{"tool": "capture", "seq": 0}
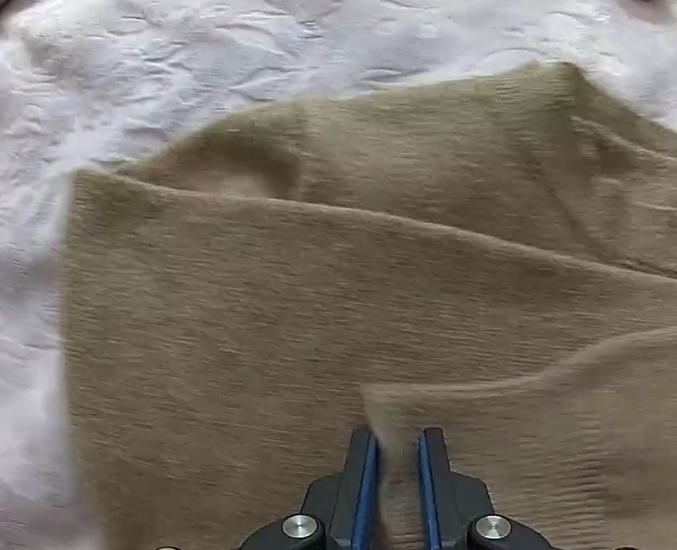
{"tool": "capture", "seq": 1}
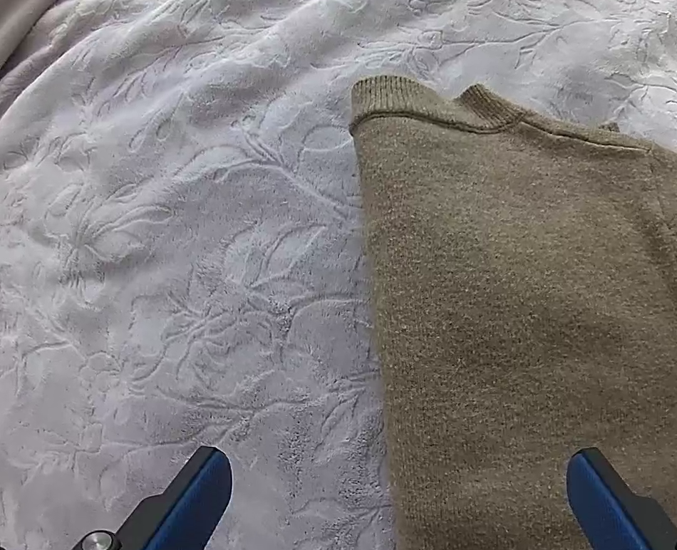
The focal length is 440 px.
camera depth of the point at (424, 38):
26.8 cm
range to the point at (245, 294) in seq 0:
14.3 cm
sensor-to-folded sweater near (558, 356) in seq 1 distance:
18.4 cm
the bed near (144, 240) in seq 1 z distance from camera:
25.8 cm
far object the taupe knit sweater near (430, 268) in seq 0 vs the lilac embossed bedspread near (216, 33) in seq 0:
the lilac embossed bedspread
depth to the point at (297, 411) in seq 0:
13.2 cm
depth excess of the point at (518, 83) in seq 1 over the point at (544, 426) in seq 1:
7.9 cm
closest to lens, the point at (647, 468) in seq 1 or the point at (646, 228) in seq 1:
the point at (647, 468) in seq 1
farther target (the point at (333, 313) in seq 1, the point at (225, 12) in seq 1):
the point at (225, 12) in seq 1
